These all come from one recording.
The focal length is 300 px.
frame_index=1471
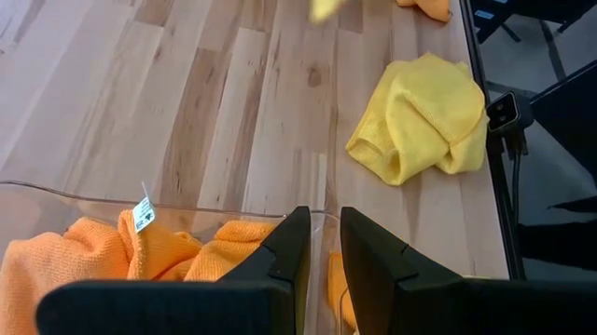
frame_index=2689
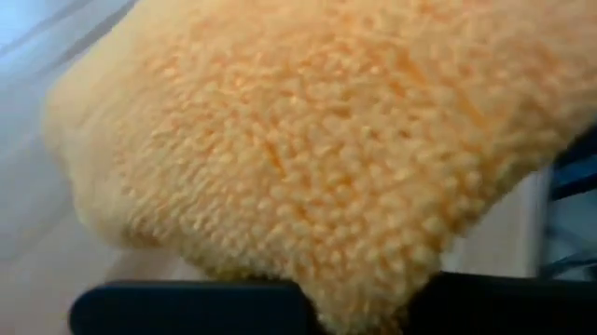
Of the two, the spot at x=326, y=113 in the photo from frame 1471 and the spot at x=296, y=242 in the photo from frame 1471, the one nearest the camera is the spot at x=296, y=242 in the photo from frame 1471.
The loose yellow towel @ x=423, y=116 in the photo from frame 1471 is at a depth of 36.3 cm.
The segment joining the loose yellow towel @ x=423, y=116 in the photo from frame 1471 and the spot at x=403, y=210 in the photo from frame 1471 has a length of 11.6 cm.
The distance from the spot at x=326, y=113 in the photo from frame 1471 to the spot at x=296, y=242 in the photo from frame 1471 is 32.0 cm.
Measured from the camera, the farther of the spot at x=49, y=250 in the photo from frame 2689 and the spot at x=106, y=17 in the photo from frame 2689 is the spot at x=106, y=17 in the photo from frame 2689.
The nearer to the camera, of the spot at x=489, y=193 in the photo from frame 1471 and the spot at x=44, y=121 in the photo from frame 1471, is the spot at x=44, y=121 in the photo from frame 1471.
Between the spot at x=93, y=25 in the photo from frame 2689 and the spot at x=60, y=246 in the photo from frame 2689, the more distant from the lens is the spot at x=93, y=25 in the photo from frame 2689.
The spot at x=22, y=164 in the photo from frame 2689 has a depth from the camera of 27.2 cm.
